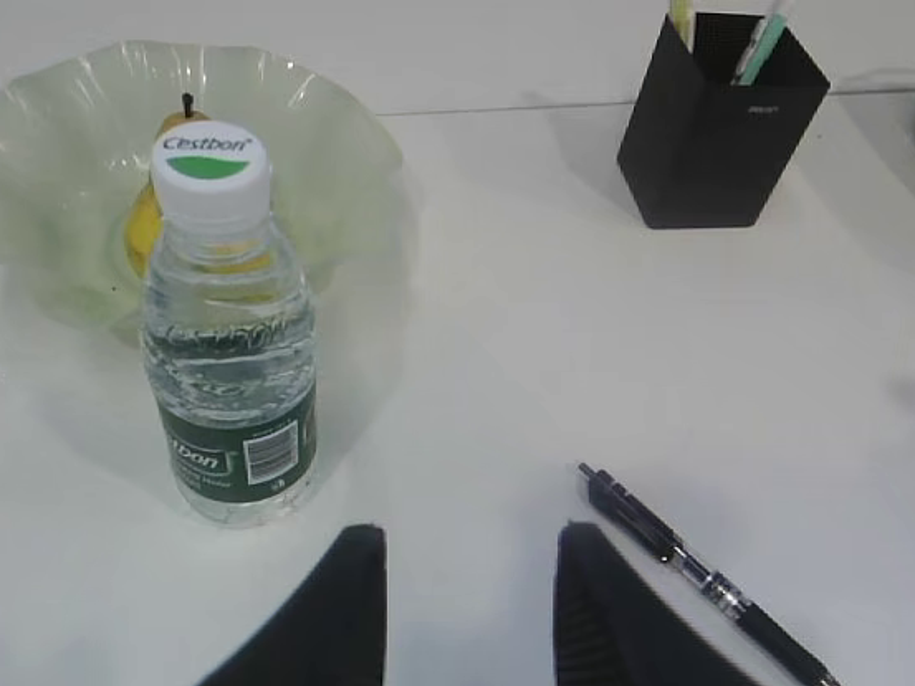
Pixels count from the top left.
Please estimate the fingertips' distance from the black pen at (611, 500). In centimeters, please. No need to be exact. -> 26 centimeters
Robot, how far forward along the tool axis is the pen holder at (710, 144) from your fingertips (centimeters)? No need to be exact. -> 37 centimeters
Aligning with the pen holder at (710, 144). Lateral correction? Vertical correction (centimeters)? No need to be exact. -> right 14 centimeters and up 3 centimeters
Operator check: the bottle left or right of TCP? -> left
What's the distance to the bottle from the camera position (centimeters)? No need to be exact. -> 26 centimeters
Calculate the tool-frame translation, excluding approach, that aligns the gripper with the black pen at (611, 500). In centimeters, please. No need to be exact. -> right 7 centimeters and down 12 centimeters
